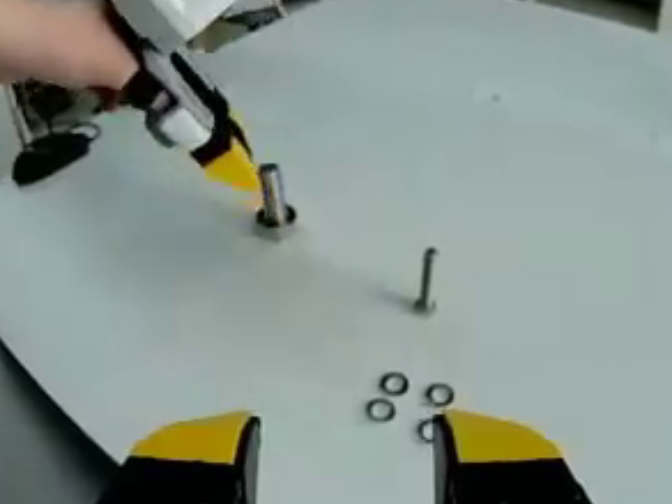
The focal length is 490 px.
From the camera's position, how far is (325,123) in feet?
1.801

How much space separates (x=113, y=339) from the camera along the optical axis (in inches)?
13.12

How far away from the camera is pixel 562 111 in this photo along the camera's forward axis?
1.822ft

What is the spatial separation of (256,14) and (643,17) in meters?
3.450

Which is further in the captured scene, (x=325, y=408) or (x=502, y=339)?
(x=502, y=339)

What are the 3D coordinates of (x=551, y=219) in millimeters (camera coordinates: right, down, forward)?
(193, -26, 406)

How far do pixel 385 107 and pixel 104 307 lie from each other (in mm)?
394

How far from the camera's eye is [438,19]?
33.09 inches

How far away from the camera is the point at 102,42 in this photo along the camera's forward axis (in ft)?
0.759

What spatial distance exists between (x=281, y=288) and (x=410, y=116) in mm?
294

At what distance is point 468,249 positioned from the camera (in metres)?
0.387

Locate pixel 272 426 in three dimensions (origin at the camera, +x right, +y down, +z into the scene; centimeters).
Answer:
(-3.8, 10.8, 28.3)

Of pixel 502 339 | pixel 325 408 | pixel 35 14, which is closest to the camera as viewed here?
pixel 35 14

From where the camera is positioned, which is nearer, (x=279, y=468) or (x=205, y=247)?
(x=279, y=468)

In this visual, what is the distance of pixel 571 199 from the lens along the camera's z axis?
42.6 cm

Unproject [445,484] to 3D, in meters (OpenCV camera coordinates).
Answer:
(0.022, 0.047, 0.088)

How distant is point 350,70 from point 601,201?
1.313ft

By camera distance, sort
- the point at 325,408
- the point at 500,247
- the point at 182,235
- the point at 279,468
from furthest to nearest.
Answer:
the point at 182,235 > the point at 500,247 > the point at 325,408 > the point at 279,468

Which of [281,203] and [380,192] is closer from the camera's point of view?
[281,203]

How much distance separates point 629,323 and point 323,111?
41.4 cm

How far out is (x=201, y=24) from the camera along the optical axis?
0.246 m

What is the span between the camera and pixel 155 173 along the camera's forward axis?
19.33 inches

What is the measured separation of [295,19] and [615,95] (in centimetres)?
60.2
